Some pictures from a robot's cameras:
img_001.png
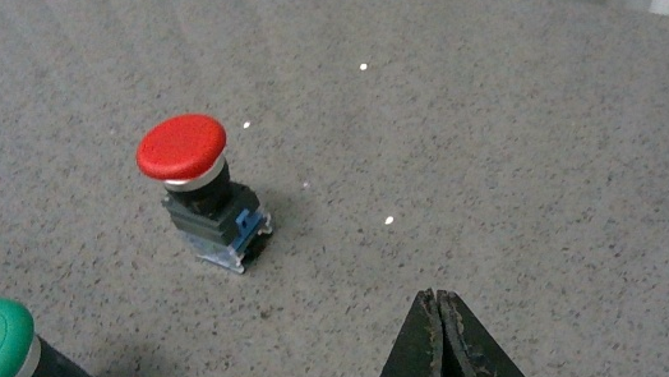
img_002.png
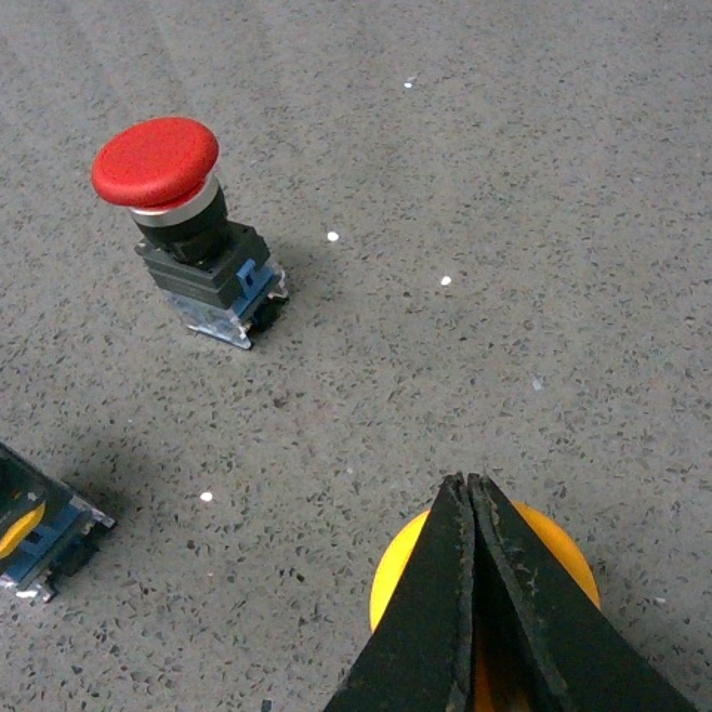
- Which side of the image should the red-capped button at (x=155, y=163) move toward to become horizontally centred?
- Right
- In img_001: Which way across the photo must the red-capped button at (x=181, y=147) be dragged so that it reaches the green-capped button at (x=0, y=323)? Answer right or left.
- Left
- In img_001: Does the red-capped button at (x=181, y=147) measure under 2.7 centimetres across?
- No
